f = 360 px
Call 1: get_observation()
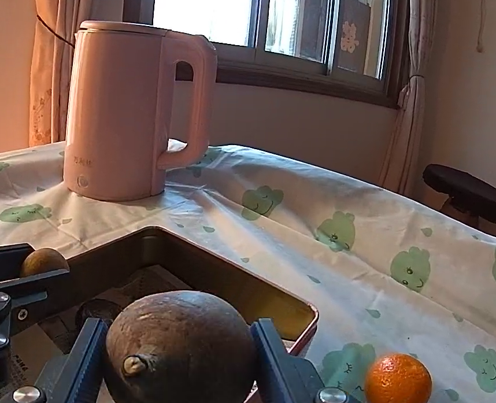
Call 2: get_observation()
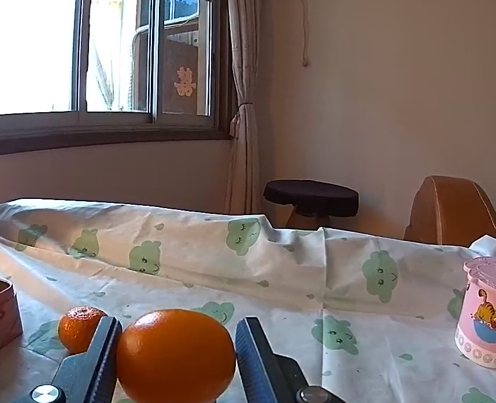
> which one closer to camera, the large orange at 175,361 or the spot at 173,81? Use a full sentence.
In the comparison between the large orange at 175,361 and the spot at 173,81, the closer to the camera is the large orange at 175,361.
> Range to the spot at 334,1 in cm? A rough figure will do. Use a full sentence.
The spot at 334,1 sits 227 centimetres from the camera.
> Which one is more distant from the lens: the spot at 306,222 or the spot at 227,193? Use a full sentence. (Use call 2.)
Of the spot at 306,222 and the spot at 227,193, the one farther from the camera is the spot at 227,193.
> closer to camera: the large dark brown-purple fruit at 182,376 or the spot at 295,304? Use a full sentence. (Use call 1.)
Out of the large dark brown-purple fruit at 182,376 and the spot at 295,304, closest to the camera is the large dark brown-purple fruit at 182,376.
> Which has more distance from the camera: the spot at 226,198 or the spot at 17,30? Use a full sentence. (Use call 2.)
Of the two, the spot at 17,30 and the spot at 226,198, the farther is the spot at 226,198.
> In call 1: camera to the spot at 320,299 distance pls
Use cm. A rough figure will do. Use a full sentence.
Seen from the camera, the spot at 320,299 lies at a depth of 29 centimetres.
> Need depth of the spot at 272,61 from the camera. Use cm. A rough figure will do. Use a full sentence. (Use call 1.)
The camera is separated from the spot at 272,61 by 151 centimetres.
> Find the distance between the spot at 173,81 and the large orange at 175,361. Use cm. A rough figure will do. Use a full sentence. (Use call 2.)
distance from the spot at 173,81 to the large orange at 175,361 is roughly 217 centimetres
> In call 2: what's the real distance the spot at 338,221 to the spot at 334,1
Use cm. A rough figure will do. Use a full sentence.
The real-world distance between the spot at 338,221 and the spot at 334,1 is approximately 160 centimetres.
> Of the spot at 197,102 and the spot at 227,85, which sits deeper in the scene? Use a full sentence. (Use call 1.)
Between the spot at 197,102 and the spot at 227,85, the one lying at greater depth is the spot at 227,85.
